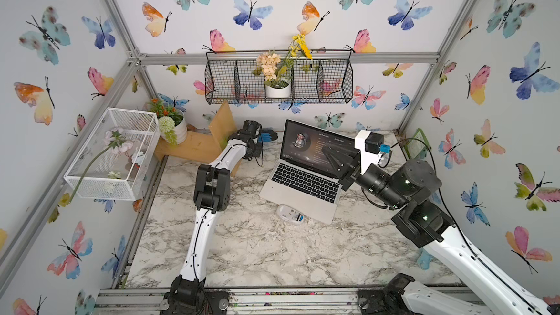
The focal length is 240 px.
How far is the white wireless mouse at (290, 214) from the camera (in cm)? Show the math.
Opposite edges: (277, 208), (303, 219)
Real span ~ 10.8 cm
Apparent span = sqrt((303 - 277)**2 + (219 - 208)**2) = 28 px
Depth = focal length * real span / apparent span = 240 * 10.8 / 28 = 92.6 cm
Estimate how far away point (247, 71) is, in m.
0.980
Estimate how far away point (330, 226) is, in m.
0.920
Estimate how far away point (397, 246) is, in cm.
87.0
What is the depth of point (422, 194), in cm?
44.3
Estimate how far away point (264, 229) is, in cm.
91.1
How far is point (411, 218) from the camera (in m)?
0.470
